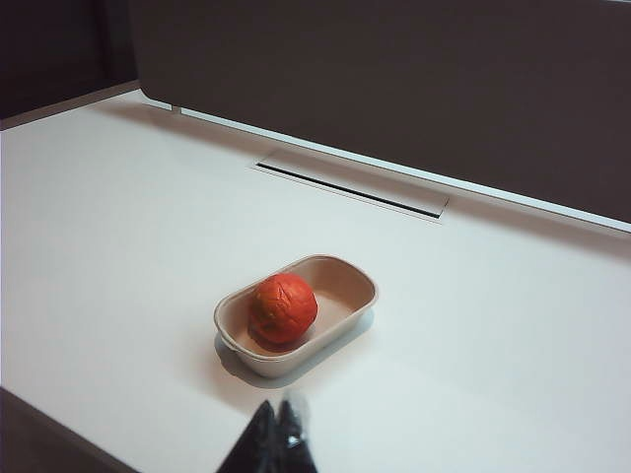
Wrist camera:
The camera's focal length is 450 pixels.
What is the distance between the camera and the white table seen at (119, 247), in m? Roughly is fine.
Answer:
Around 0.63 meters
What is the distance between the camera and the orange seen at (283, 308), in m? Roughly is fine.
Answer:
Around 0.46 meters
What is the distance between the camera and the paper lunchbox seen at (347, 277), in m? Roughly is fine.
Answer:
Around 0.56 meters
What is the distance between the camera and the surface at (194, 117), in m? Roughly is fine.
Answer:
Around 1.08 meters
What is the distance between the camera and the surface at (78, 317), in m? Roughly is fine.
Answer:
Around 0.52 meters
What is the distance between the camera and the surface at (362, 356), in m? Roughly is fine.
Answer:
Around 0.50 meters
